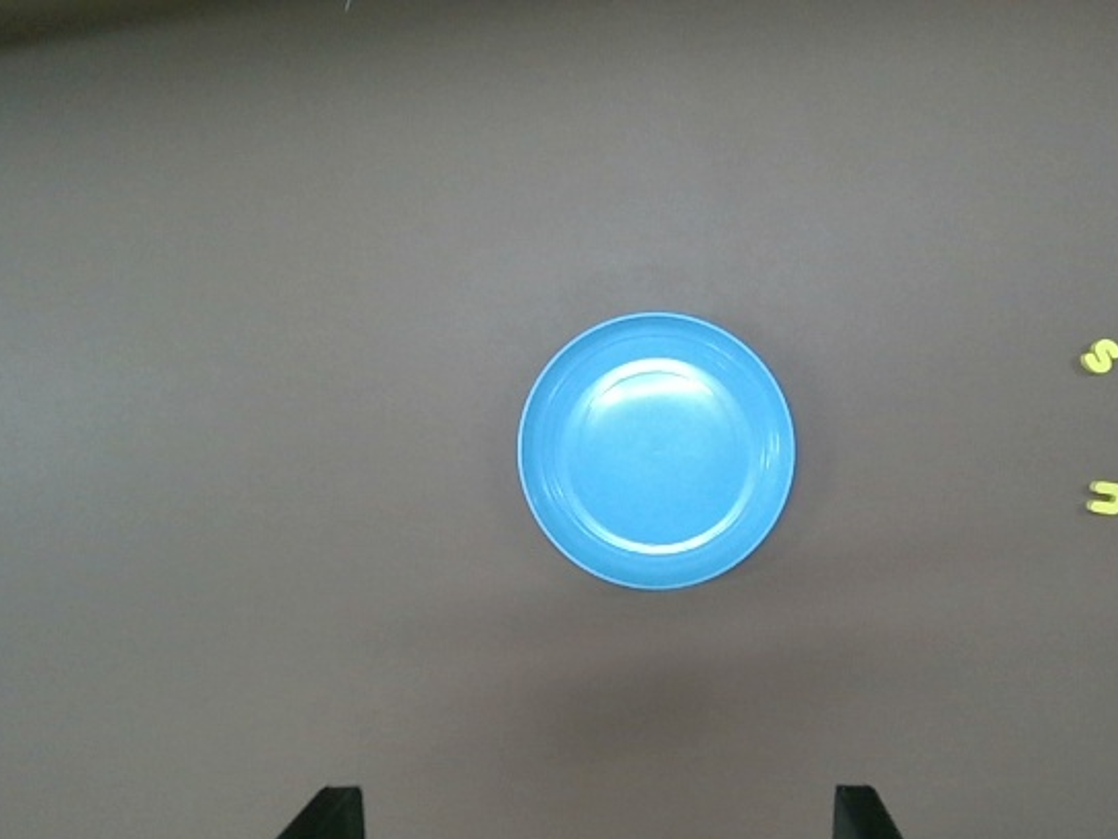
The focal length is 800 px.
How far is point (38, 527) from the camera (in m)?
0.61
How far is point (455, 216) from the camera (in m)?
0.57
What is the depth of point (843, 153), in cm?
56.4
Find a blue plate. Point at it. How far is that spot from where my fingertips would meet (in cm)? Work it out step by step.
Where the fingertips would meet: pixel (601, 803), depth ≈ 16.4 cm
Blue plate: pixel (656, 451), depth ≈ 58.5 cm
Ahead = object depth − fingertip depth = 58.5 − 16.4 = 42.1 cm
Right of the fingertips ≈ 1.4 cm
Down from the fingertips ≈ -10.0 cm
Straight-line distance = √(ahead² + right² + down²) = √(42.1² + 1.4² + (-10.0)²) = 43.3 cm
